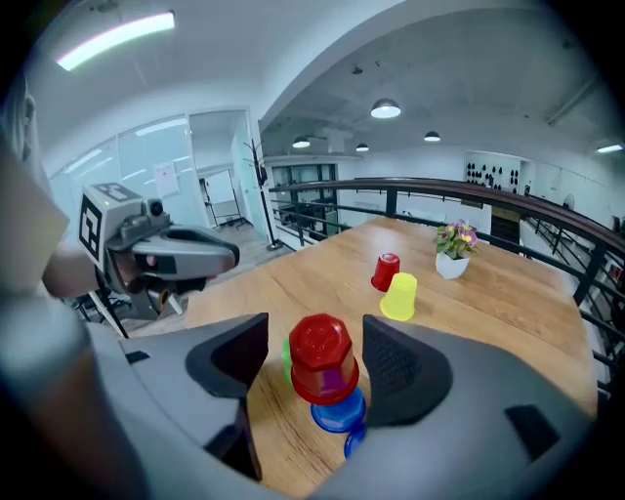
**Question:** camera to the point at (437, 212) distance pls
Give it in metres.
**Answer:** 4.104 m

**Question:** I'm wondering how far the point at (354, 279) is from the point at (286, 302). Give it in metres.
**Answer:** 0.184 m

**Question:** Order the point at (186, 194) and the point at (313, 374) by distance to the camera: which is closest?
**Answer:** the point at (313, 374)

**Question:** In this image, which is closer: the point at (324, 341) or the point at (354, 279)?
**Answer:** the point at (324, 341)

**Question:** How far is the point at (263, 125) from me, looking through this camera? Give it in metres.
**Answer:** 2.069 m

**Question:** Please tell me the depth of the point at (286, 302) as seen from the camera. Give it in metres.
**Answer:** 0.338 m

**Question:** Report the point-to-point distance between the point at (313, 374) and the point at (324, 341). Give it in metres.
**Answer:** 0.023 m

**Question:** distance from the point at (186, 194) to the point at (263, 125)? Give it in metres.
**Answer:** 1.699 m

